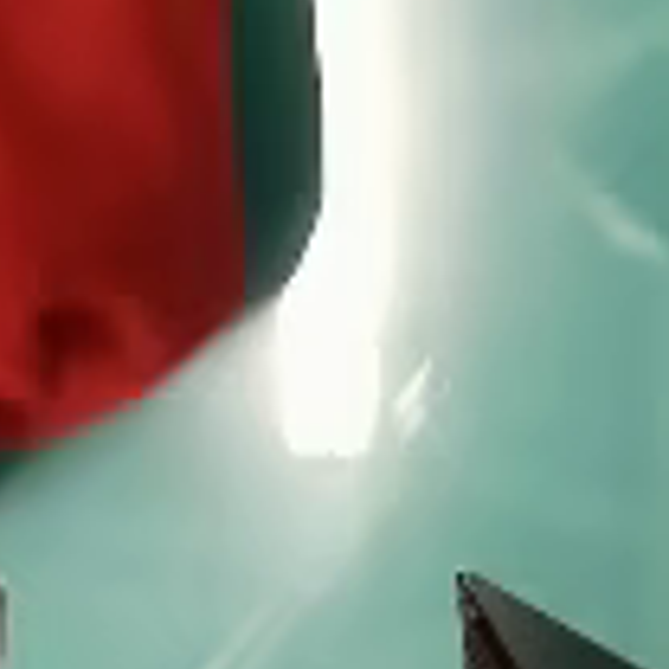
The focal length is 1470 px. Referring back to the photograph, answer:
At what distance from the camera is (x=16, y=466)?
0.336 metres

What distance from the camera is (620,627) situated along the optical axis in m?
0.301

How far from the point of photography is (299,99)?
0.287 meters

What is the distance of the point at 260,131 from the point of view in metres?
0.291

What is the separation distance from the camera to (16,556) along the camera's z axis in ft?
1.132
